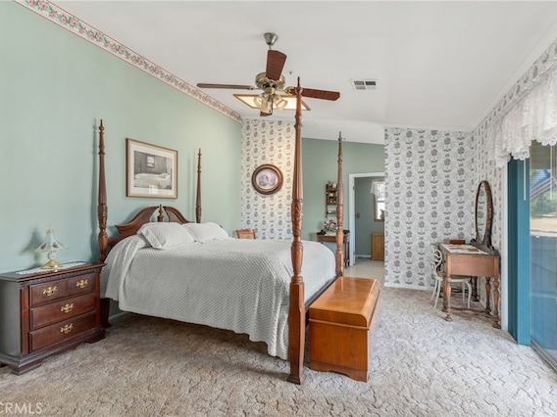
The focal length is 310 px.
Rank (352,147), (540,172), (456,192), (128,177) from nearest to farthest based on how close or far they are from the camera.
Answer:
(540,172), (128,177), (456,192), (352,147)

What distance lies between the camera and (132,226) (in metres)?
3.52

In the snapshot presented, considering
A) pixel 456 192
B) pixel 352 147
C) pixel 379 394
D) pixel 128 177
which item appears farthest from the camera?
pixel 352 147

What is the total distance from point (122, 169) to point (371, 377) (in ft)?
10.6

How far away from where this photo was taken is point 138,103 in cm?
373

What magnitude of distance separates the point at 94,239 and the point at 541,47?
4.31 m

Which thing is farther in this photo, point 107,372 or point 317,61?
point 317,61

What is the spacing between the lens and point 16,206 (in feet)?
8.27

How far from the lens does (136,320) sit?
3.48 m

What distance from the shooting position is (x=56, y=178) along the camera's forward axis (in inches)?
111

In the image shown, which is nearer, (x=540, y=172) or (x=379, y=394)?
(x=379, y=394)

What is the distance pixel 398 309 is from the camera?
3.97 m

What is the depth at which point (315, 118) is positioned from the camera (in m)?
5.55

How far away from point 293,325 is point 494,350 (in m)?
1.95

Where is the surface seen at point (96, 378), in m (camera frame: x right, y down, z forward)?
(-1.34, 1.25, 2.27)

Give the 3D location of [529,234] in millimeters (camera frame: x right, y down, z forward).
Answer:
(2388, 248, 3025)

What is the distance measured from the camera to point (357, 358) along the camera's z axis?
7.57 ft

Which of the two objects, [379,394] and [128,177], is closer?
[379,394]

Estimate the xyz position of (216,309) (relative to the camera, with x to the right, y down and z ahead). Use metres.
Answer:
(-0.52, 0.85, 2.60)

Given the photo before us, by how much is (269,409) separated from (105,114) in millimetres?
3209

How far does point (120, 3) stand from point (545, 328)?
459cm

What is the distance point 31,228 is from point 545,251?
4427 millimetres

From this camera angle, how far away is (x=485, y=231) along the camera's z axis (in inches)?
154
